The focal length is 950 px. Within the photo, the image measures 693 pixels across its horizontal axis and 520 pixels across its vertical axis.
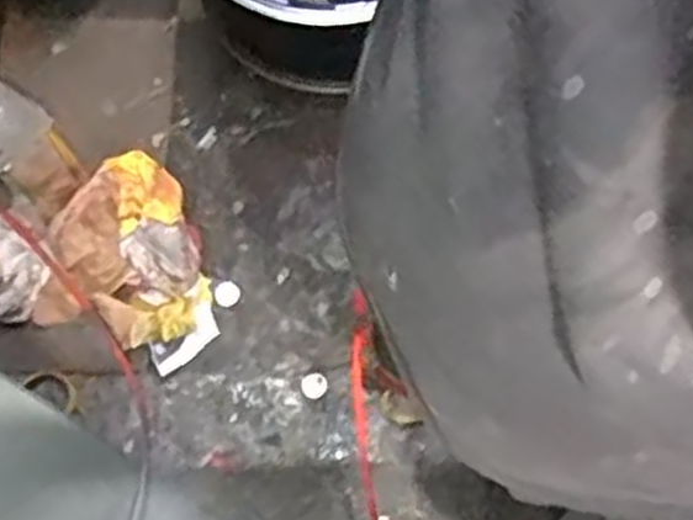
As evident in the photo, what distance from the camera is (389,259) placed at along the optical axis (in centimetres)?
39.5

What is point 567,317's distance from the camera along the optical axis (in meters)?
0.315

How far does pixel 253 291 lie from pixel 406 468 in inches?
14.40

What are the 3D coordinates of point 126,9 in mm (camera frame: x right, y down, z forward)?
(-376, -429, 1627)

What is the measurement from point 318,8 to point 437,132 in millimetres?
1158

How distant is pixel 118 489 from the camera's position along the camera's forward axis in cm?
144.0

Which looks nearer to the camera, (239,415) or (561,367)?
(561,367)

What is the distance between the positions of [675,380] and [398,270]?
12.5 cm

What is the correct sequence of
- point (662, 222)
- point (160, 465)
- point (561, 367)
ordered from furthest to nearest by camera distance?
point (160, 465) > point (561, 367) > point (662, 222)

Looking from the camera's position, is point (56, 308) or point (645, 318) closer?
point (645, 318)

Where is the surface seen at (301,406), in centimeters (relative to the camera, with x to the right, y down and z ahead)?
(-6.9, 22.4, 145.0)

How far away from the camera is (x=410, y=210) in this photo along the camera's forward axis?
368 millimetres

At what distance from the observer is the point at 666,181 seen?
280 mm

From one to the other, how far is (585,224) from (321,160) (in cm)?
132.4

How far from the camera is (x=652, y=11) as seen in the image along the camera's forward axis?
0.838 ft

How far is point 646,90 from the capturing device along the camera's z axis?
27.0 centimetres

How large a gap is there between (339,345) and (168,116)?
1.736ft

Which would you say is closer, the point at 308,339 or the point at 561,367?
the point at 561,367

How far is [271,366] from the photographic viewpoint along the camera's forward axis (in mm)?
1467

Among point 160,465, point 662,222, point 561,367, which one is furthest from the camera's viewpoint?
point 160,465

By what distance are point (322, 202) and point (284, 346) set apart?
0.829 ft

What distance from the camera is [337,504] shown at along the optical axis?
1.421 metres

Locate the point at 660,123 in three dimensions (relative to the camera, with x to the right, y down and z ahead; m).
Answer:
(0.092, -0.040, 0.275)
